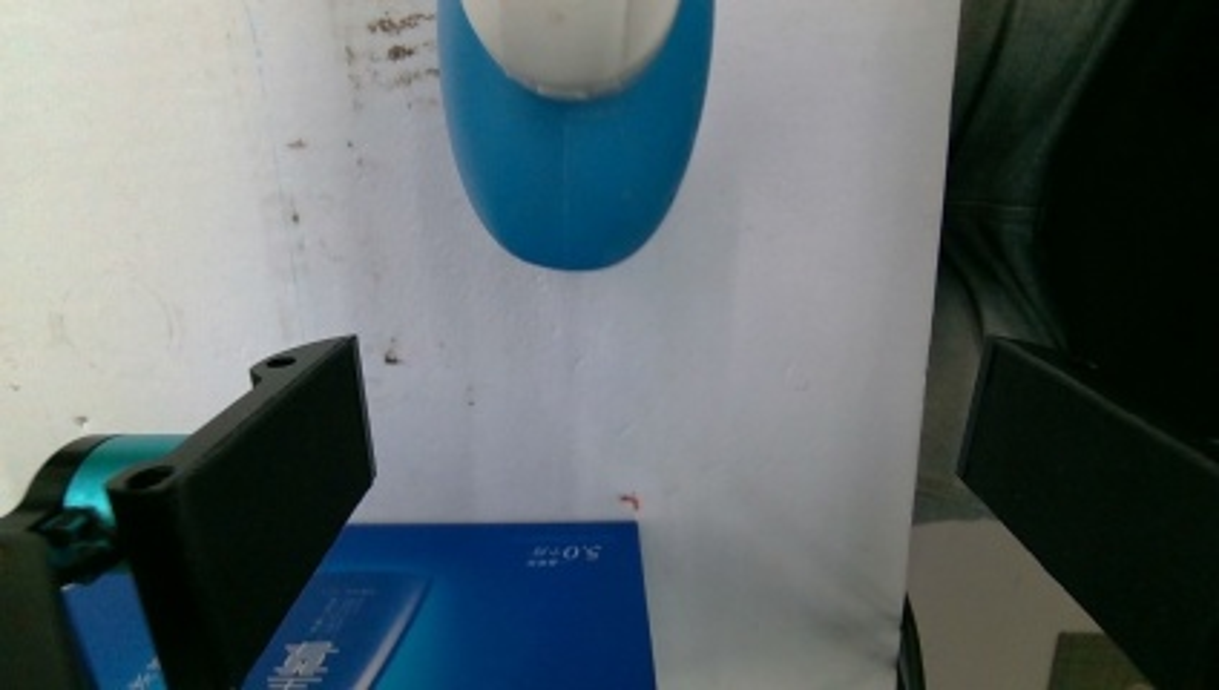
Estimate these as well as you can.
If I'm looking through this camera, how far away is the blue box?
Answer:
Approximately 0.251 m
